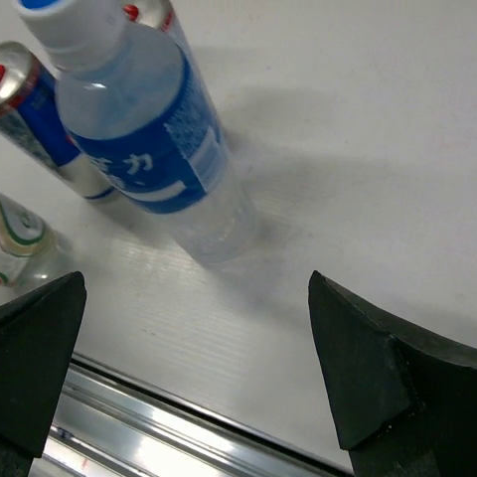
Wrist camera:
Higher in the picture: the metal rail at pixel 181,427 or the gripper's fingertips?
the gripper's fingertips
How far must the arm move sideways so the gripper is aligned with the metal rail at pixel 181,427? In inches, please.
left by 0.5 in
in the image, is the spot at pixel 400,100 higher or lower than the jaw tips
higher
